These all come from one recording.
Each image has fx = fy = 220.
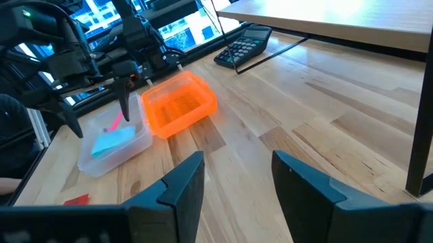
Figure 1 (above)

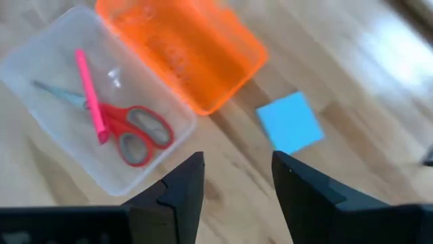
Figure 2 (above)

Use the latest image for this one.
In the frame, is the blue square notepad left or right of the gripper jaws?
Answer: right
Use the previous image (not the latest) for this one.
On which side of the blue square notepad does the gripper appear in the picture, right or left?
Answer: right
